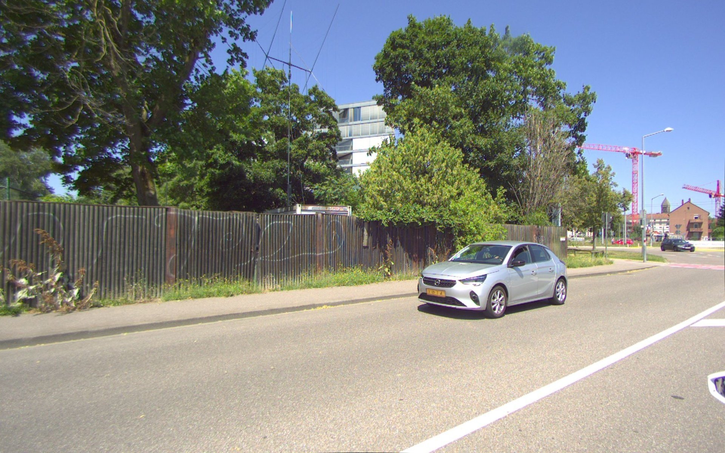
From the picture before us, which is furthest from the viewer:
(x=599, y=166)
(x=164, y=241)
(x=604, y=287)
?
(x=599, y=166)

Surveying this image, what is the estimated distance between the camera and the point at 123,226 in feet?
26.8

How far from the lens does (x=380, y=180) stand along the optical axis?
65.4 ft

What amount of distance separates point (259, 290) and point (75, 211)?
4.19 meters

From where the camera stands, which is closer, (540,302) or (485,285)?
(485,285)

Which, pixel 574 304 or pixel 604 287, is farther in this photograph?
pixel 604 287

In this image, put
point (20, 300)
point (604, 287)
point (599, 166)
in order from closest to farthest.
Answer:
point (20, 300), point (604, 287), point (599, 166)

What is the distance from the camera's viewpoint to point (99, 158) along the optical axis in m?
17.4

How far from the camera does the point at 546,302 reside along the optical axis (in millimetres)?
8431

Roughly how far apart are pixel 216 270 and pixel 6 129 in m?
9.90

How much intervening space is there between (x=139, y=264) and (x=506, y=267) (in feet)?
26.2

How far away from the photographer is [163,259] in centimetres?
864

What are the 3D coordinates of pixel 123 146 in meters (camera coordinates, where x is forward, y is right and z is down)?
(16.40, -10.66, -3.50)

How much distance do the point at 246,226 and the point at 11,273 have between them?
178 inches

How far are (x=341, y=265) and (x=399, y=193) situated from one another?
256 inches

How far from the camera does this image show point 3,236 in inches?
277

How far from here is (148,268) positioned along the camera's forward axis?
846 cm

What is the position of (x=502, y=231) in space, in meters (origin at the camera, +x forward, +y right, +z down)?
(14.76, 5.44, 0.08)

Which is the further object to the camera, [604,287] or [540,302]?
[604,287]

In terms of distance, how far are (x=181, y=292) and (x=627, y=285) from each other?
12644 millimetres

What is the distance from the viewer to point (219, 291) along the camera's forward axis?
8.94 metres

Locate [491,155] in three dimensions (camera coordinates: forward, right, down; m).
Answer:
(22.31, 7.54, -4.25)

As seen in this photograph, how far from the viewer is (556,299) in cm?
886
